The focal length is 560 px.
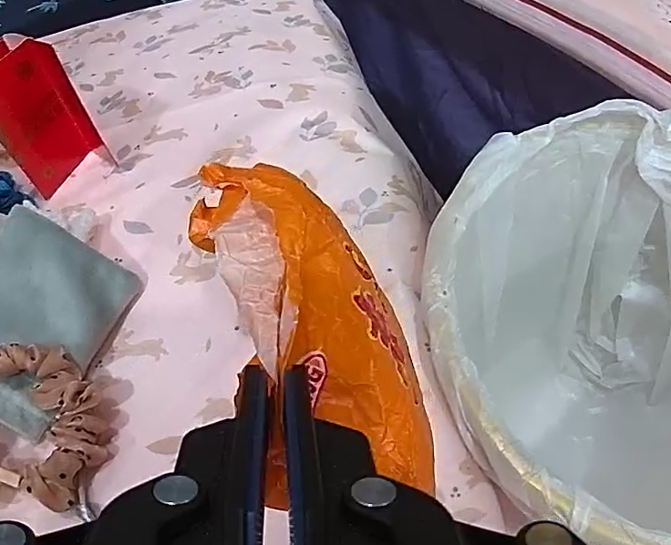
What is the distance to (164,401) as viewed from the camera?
22.7 cm

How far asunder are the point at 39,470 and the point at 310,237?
15.2cm

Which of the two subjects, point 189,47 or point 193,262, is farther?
point 189,47

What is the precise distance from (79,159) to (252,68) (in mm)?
135

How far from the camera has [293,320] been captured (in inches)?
5.23

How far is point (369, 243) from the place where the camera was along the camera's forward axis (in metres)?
0.266

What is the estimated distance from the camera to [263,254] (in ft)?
0.475

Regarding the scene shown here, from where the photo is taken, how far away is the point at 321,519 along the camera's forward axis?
0.261ft

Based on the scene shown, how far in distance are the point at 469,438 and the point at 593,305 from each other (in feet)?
0.806

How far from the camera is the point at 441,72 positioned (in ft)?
2.399

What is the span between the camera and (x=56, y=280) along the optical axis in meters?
0.235

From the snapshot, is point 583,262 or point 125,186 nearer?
point 125,186

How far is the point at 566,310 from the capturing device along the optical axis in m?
0.404

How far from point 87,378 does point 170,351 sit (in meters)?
0.042

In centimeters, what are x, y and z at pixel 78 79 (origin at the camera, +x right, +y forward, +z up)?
(-20.5, 39.9, 15.5)

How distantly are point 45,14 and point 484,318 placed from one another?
63.4 cm

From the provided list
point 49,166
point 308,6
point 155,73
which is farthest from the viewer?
point 308,6

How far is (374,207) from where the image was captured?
11.09 inches

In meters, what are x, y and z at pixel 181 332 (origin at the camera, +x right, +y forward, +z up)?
(-0.070, 0.249, -0.028)

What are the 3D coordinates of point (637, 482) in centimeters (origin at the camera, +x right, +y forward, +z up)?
(23.8, 37.1, -16.5)

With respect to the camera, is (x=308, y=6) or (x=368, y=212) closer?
(x=368, y=212)

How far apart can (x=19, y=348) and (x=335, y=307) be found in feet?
0.488

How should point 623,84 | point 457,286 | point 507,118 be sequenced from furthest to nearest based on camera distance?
point 507,118 → point 623,84 → point 457,286
